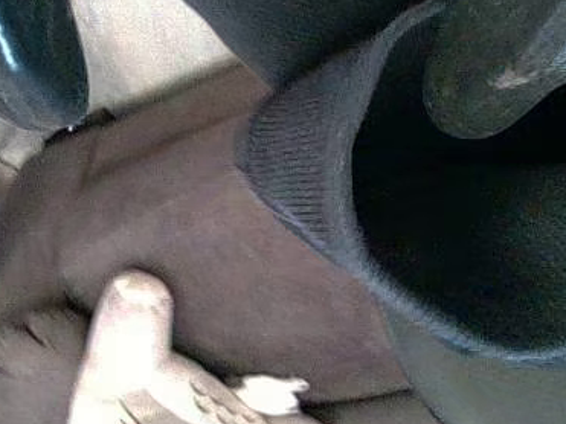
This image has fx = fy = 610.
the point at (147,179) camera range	31 inches
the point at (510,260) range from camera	4 inches
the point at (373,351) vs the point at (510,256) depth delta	28 inches
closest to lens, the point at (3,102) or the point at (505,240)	the point at (3,102)
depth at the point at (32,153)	40 inches
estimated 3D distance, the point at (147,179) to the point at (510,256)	28 inches
